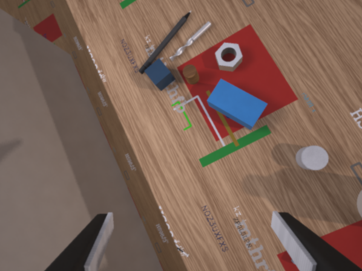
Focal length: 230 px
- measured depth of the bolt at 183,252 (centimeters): 37.5
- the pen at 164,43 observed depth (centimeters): 41.8
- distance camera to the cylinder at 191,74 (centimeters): 37.4
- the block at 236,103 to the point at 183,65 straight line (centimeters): 12.7
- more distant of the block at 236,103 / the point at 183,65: point at 183,65
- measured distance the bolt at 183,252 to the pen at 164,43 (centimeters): 36.1
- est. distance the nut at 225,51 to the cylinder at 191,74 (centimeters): 7.4
